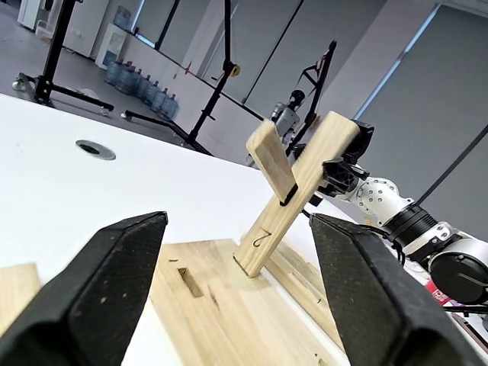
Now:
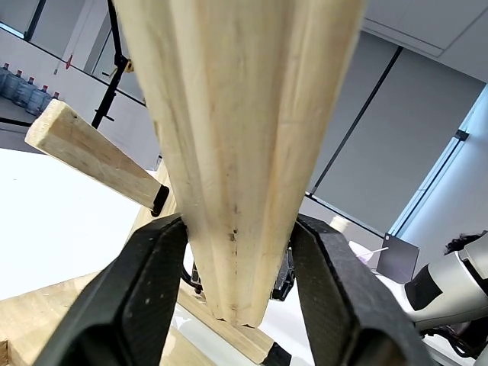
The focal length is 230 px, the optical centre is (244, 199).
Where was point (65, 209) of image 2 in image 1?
[197, 189]
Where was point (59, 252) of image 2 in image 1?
[198, 220]
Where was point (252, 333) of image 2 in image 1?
hidden
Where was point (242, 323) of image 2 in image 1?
hidden
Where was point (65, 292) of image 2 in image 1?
[210, 246]
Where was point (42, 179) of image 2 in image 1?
[182, 165]
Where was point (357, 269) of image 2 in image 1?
on the gripper
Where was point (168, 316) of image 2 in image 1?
on the gripper
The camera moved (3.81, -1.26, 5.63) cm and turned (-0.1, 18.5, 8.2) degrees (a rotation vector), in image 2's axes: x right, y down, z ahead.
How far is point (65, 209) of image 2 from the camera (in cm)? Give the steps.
Match in image 1: (197, 189)
Lens distortion: small
Corrected for the turn = (197, 189) rotated by (0.1, -18.5, -8.2) degrees = (110, 201)
Parallax in x = 110 - 65 = 45 px
Pixels from centre = 110 - 244 = -134 px
Depth = (focal length * move right - pixels from centre * move ahead) / parallax = (230 * 3.81 - (-134) * 5.63) / 45 = (876.3 - (-754.42)) / 45 = 1630.72 / 45 = 36.2 cm
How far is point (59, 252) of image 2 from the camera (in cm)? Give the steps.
Match in image 1: (198, 220)
Lens distortion: small
Corrected for the turn = (198, 220) rotated by (0.1, -18.5, -8.2) degrees = (117, 235)
Parallax in x = 117 - 59 = 58 px
Pixels from centre = 117 - 244 = -127 px
Depth = (focal length * move right - pixels from centre * move ahead) / parallax = (230 * 3.81 - (-127) * 5.63) / 58 = (876.3 - (-715.01)) / 58 = 1591.31 / 58 = 27.4 cm
